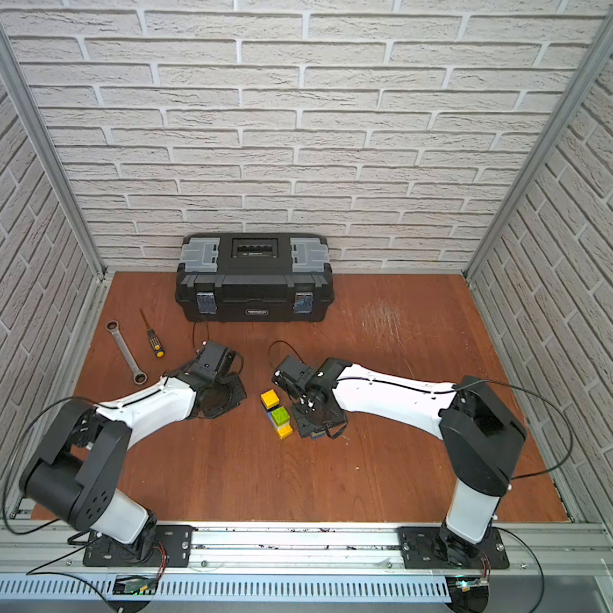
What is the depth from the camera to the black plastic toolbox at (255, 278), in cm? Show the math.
Real size ≈ 24.3 cm
Edges: (255, 233), (255, 322)
Size in the image = 322 - 233 = 89 px
Focal length ≈ 390 px
Distance = focal length * real size / size in the image = 390 * 24.3 / 89 = 106.5 cm
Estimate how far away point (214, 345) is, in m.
0.737
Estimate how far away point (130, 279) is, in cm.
121.3
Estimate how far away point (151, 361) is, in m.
1.019
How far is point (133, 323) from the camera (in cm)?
109.9
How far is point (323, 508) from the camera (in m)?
0.807
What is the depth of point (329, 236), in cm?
116.4
